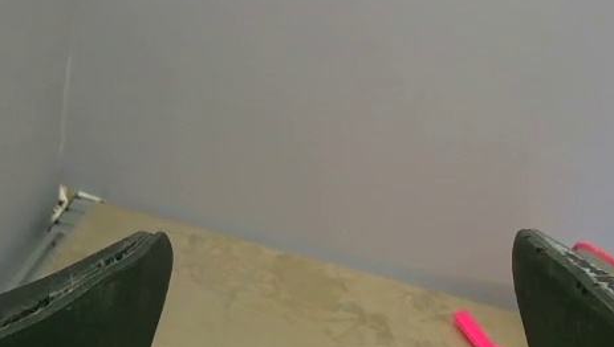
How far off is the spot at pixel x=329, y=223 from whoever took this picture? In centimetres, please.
Approx. 83.2 centimeters.
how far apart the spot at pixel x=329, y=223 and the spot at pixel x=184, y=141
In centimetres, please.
Approx. 23.2 centimeters.
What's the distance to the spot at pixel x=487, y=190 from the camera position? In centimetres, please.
Approx. 77.4 centimeters.
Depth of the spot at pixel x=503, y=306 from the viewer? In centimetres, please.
Approx. 88.0 centimeters.
